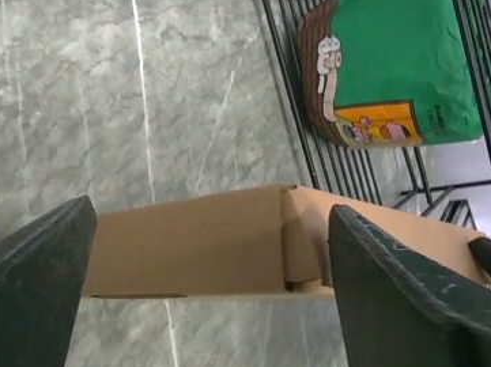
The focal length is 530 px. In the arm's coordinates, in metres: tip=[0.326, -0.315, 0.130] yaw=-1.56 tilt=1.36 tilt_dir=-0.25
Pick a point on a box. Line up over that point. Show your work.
Box: pixel (253, 242)
Spot straight below the gripper: (1, 252)
Offset right in the image ~ 0.015 m
Offset up in the image ~ -0.007 m
Image right, in the arm's axes = (cos(yaw), sin(yaw)) = (cos(-1.56), sin(-1.56)) = (0.011, -1.000)
Image up, in the arm's axes = (-sin(yaw), cos(yaw)) = (1.000, 0.011)
Move = offset right * image right + offset up * image up = 0.015 * (0.011, -1.000) + (-0.007) * (1.000, 0.011) = (-0.007, -0.015) m
New position = tip + move = (0.326, -0.315) + (-0.007, -0.015) = (0.319, -0.330) m
Distance to move = sqrt((-0.007)**2 + (-0.015)**2) = 0.017 m
Lined up before the move (within 0.02 m)? 0.017 < 0.02, so yes
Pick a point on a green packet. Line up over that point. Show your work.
Green packet: pixel (384, 61)
Spot straight below the gripper: (1, 252)
Offset right in the image ~ 0.196 m
Offset up in the image ~ 0.144 m
Image right, in the arm's axes = (cos(yaw), sin(yaw)) = (cos(-1.56), sin(-1.56)) = (0.011, -1.000)
Image up, in the arm's axes = (-sin(yaw), cos(yaw)) = (1.000, 0.011)
Move = offset right * image right + offset up * image up = 0.196 * (0.011, -1.000) + 0.144 * (1.000, 0.011) = (0.146, -0.194) m
New position = tip + move = (0.326, -0.315) + (0.146, -0.194) = (0.472, -0.509) m
Distance to move = sqrt(0.146**2 + (-0.194)**2) = 0.243 m
Lined up before the move (within 0.02 m)? 0.243 >= 0.02, so no
